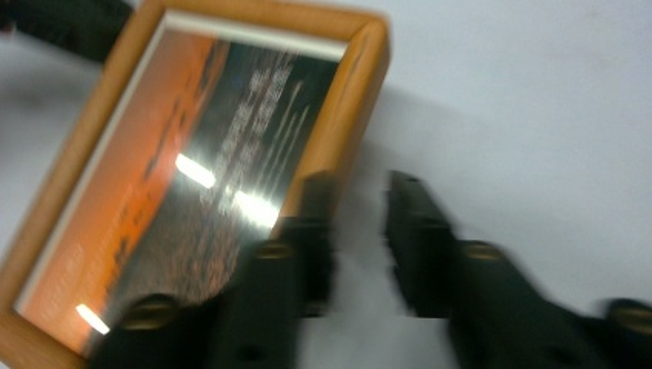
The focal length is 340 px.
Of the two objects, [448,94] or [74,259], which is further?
[448,94]

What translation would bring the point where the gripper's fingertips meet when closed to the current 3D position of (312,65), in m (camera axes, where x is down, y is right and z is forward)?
(-0.049, -0.013, 0.008)

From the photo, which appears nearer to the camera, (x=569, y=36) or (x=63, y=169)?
(x=63, y=169)

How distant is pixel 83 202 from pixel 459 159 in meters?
0.17

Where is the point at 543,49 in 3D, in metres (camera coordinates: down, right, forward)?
(-0.074, 0.121, 0.184)

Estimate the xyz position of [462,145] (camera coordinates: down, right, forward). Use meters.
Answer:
(-0.019, 0.067, 0.163)

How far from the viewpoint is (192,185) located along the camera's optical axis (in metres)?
0.12

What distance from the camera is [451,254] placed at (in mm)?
73

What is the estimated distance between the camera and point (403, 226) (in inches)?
3.24

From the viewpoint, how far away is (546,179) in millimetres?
150

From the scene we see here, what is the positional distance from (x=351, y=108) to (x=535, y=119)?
0.11 metres

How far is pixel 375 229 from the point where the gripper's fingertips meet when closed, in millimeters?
42

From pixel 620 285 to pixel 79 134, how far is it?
0.747ft

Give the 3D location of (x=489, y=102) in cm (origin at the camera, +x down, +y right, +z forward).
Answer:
(-4.2, 8.5, 17.3)

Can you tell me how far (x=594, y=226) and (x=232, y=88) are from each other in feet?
0.52

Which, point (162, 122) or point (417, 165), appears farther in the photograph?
point (417, 165)

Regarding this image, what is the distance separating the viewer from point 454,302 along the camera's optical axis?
0.07 m

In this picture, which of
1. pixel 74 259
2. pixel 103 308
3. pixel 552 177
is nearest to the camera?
pixel 103 308

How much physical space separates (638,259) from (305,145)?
0.14 metres

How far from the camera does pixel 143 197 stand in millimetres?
133

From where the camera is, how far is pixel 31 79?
9.13 inches

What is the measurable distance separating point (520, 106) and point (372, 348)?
137 millimetres

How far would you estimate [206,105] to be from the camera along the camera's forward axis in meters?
0.13

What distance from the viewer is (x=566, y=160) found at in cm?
15.3

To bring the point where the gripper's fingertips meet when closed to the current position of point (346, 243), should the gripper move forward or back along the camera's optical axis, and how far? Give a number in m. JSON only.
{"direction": "forward", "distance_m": 0.036}

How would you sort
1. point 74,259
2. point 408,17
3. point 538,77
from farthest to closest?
point 408,17 → point 538,77 → point 74,259

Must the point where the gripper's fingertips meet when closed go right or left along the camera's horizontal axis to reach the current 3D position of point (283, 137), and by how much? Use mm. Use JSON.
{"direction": "left", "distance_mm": 23}
